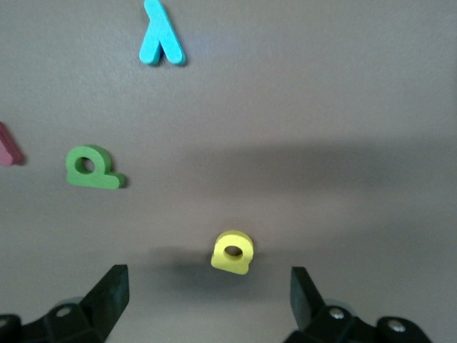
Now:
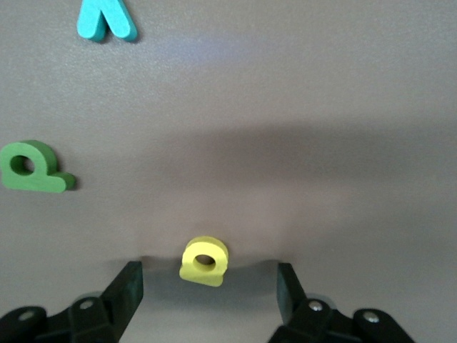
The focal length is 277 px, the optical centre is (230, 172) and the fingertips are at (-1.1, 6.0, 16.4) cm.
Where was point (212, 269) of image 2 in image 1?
[239, 259]
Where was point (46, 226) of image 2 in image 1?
[98, 218]
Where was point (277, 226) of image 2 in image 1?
[296, 224]
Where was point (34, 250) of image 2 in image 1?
[85, 239]
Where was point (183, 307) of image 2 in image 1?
[212, 293]
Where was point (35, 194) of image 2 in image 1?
[91, 190]
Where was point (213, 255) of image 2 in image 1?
[241, 246]
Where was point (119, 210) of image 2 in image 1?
[161, 206]
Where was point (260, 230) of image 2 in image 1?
[281, 226]
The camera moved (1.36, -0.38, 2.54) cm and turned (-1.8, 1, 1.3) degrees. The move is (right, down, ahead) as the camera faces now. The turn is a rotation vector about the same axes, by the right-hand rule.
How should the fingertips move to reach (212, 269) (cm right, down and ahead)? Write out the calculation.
In image 1: (239, 259)
Lens distortion: small
With the camera's turn undone = (239, 259) rotated by (1.8, -1, -1.3) degrees = (236, 249)
Parallax in x = 236 - 212 = 24 px
Pixels from centre = 236 - 230 = 6 px
Depth = (focal length * move right - pixels from centre * move ahead) / parallax = (277 * 1.36 - 6 * 2.54) / 24 = (376.72 - 15.24) / 24 = 361.48 / 24 = 15.1 cm
Right of the camera = (x - centre x) * depth / focal length = (212 - 230) * 15.1 / 277 = -1.0 cm
Down from the camera = (y - centre y) * depth / focal length = (269 - 172) * 15.1 / 277 = 5.3 cm
From the fingertips = (right, down, depth) - fingertips = (-1.0, 5.3, 15.1) - (-1.1, 6.0, 16.4) = (0.1, -0.7, -1.3) cm
Would the fingertips close on that exact spot? yes
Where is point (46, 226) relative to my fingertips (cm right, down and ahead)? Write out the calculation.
In image 1: (98, 218)
Lens distortion: small
With the camera's turn undone = (98, 218) rotated by (1.8, -1, -1.3) degrees = (94, 212)
Parallax in x = 94 - 46 = 48 px
Pixels from centre = 94 - 230 = -136 px
Depth = (focal length * move right - pixels from centre * move ahead) / parallax = (277 * 1.36 - (-136) * 2.54) / 48 = (376.72 - (-345.44)) / 48 = 722.16 / 48 = 15.0 cm
Right of the camera ≈ -10.1 cm
Down from the camera ≈ 3.0 cm
From the fingertips = (right, down, depth) - fingertips = (-10.1, 3.0, 15.0) - (-1.1, 6.0, 16.4) = (-9.0, -3.0, -1.4) cm
Would the fingertips close on that exact spot? no
